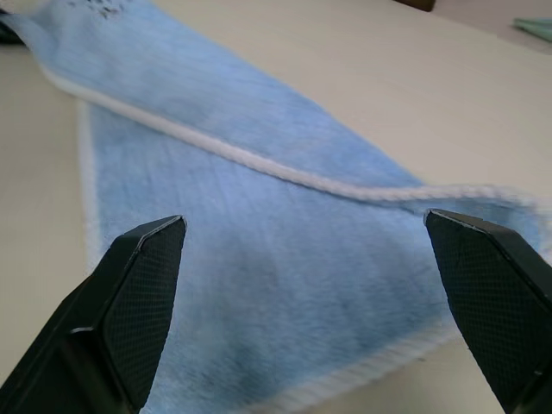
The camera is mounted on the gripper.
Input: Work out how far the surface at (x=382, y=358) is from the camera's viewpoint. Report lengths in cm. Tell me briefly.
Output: Maybe 13.1 centimeters.
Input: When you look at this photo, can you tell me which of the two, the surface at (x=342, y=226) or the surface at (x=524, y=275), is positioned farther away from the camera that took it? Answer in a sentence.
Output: That's the surface at (x=342, y=226).
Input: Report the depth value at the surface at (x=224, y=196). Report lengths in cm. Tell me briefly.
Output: 18.9 centimeters from the camera.
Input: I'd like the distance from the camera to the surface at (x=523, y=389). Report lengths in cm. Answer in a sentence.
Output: It's roughly 6.2 centimeters from the lens.
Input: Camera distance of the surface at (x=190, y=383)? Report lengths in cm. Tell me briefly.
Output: 12.2 centimeters, roughly.
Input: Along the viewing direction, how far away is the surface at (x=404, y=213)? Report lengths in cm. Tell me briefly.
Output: About 18.5 centimeters.
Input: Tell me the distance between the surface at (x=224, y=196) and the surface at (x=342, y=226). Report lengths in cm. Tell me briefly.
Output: Around 6.6 centimeters.
